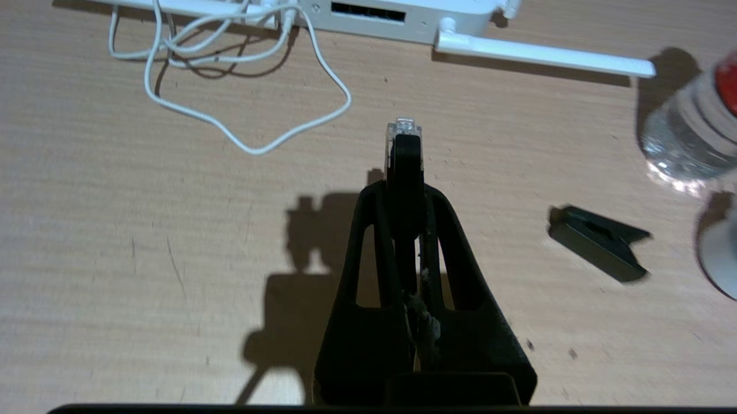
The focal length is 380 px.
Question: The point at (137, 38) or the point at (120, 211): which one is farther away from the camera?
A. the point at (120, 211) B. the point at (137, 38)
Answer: B

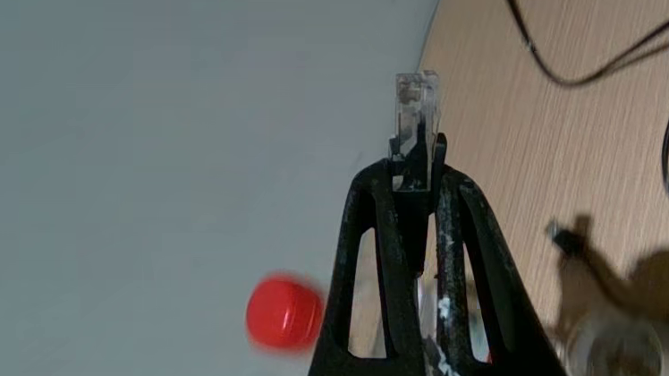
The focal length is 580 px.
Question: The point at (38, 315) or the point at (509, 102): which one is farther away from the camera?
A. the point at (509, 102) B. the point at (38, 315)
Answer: A

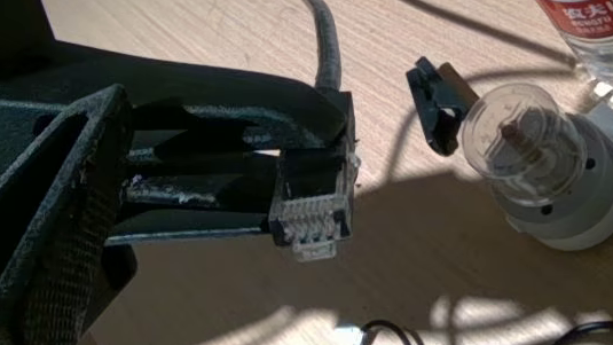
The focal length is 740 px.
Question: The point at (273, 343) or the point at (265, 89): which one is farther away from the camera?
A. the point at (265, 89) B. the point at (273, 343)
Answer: B

